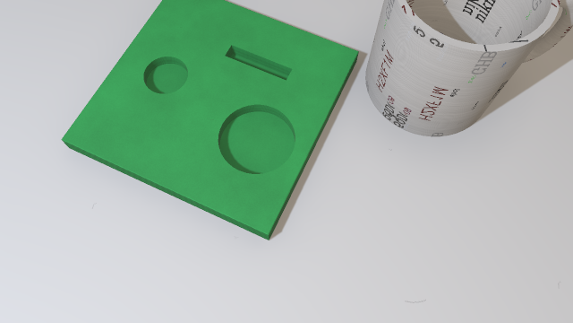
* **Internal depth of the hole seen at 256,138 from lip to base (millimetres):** 10
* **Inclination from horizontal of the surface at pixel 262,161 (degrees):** 0
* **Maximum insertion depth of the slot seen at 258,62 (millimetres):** 11
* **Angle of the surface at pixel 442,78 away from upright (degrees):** 0
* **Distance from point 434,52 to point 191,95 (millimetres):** 174
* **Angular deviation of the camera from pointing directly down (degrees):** 24
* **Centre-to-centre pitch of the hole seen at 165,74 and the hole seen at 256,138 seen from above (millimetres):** 87
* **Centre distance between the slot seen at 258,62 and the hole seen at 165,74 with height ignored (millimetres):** 70
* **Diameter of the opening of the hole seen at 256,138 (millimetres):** 55
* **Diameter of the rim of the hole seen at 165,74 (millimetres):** 33
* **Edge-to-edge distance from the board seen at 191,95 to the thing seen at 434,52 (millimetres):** 9
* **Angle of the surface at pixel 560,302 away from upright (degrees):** 90
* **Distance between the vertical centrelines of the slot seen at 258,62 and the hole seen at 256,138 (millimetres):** 64
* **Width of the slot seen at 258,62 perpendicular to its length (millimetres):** 11
